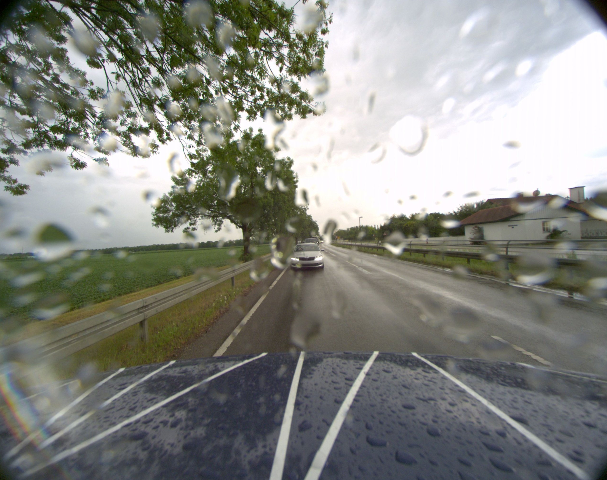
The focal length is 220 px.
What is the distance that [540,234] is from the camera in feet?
75.7

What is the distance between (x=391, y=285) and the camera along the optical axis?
295 inches

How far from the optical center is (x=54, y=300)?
10994 millimetres

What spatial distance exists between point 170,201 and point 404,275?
16467 millimetres

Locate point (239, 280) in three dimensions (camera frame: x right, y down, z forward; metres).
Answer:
(-2.85, 1.82, 9.58)

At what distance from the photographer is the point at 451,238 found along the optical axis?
3076cm

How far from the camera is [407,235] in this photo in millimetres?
40634

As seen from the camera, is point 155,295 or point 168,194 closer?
point 155,295

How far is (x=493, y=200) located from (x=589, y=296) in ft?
131

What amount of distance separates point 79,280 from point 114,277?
3369mm

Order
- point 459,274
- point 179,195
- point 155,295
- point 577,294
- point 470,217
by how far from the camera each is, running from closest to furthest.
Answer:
point 577,294 → point 459,274 → point 155,295 → point 179,195 → point 470,217

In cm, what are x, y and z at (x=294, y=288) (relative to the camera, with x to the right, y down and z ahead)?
(-31, 171, 764)

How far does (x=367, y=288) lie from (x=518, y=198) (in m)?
45.4

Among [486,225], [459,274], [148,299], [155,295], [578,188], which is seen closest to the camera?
[459,274]

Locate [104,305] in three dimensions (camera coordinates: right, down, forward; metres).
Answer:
(-9.71, 3.20, 10.49)

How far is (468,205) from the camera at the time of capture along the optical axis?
3546 cm

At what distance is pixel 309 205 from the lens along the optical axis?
4268cm

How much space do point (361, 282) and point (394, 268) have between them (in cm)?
433

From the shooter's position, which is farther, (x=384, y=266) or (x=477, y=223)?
(x=477, y=223)

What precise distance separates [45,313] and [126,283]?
5.68 meters

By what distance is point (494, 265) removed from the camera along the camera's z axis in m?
8.51

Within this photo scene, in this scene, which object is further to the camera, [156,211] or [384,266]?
[156,211]

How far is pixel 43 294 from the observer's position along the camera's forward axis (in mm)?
13234
